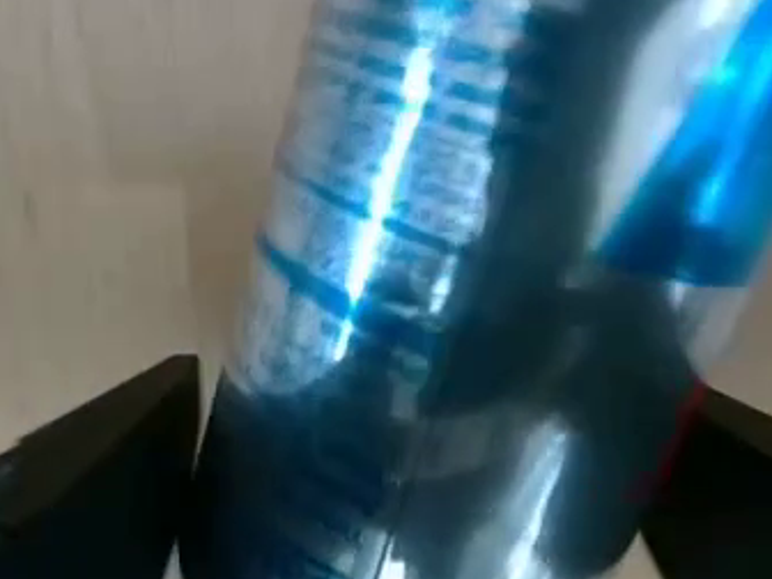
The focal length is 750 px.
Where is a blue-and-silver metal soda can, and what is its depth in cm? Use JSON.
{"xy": [600, 3], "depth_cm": 6.6}
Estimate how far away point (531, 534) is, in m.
0.08
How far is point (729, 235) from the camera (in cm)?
7.1
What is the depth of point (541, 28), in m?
0.07
